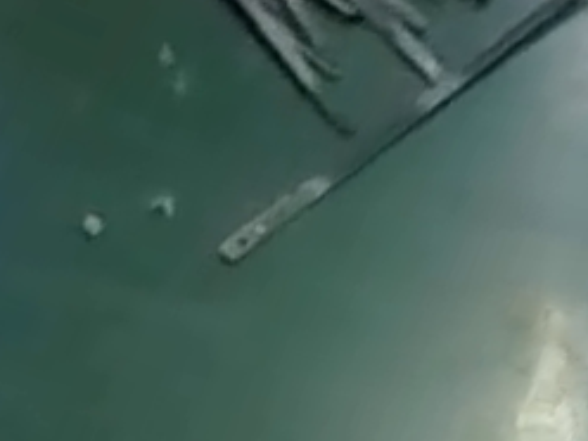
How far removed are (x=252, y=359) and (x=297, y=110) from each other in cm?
7.6

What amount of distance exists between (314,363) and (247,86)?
0.290 feet

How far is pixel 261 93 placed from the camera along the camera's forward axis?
36.3cm

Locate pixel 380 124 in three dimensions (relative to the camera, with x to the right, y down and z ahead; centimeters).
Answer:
(1.8, -1.9, 34.9)

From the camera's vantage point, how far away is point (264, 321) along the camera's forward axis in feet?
0.994

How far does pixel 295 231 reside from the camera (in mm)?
322

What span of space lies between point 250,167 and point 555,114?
2.65 inches

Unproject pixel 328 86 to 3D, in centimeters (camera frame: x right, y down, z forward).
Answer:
(0.7, -2.8, 36.4)

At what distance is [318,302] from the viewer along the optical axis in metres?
0.305

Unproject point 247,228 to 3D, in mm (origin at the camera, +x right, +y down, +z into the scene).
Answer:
(-9, 2, 318)

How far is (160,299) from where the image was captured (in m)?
0.305

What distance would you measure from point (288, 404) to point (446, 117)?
8.5cm

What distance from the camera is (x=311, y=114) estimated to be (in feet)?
1.161

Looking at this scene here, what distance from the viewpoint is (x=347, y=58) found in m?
0.373

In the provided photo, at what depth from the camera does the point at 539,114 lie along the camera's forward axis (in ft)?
1.177

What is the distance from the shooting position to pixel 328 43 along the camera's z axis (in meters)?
0.378

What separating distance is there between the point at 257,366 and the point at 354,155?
0.206 feet
